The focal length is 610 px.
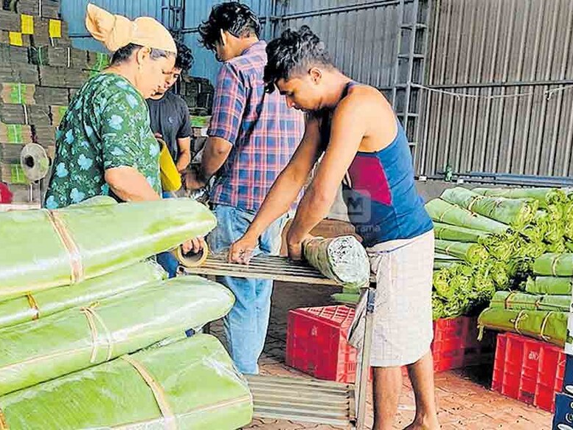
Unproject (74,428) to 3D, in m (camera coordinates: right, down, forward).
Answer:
(-0.35, 0.35, 1.01)

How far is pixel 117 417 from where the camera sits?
1053mm

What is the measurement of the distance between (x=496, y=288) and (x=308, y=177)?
2.05 m

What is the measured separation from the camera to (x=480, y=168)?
809cm

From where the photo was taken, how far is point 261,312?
279 centimetres

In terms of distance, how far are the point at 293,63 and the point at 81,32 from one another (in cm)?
927

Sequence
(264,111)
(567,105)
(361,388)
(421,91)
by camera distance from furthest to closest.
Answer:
(421,91)
(567,105)
(264,111)
(361,388)

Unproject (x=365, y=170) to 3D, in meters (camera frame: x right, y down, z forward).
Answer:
(0.29, -0.16, 2.24)

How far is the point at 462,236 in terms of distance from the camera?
389 centimetres

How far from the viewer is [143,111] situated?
1994 mm

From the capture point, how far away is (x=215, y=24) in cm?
282

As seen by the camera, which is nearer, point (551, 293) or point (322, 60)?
point (322, 60)

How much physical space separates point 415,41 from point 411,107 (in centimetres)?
91

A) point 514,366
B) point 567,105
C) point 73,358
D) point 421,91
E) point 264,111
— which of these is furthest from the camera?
point 421,91

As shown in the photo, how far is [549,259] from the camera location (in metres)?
3.62

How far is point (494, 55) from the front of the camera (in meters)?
7.95

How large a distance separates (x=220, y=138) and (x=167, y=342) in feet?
5.01

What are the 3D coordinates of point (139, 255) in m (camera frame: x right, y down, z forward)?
(-0.29, 0.08, 1.20)

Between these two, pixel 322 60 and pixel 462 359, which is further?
pixel 462 359

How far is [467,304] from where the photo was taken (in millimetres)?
3765

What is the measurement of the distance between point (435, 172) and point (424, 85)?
49.0 inches

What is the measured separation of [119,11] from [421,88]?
227 inches
